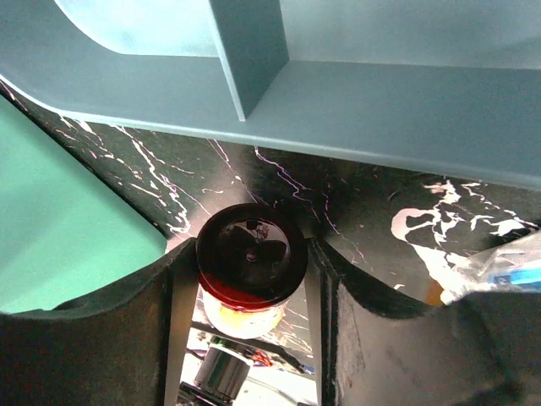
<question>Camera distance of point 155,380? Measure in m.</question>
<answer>0.081 m</answer>
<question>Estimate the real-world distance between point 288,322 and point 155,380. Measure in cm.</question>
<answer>20.4 cm</answer>
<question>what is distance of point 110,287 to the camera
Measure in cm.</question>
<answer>8.7 cm</answer>
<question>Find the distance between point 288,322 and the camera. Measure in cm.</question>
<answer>27.3 cm</answer>
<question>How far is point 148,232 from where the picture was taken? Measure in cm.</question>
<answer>21.0 cm</answer>
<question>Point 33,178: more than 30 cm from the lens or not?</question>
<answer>No</answer>
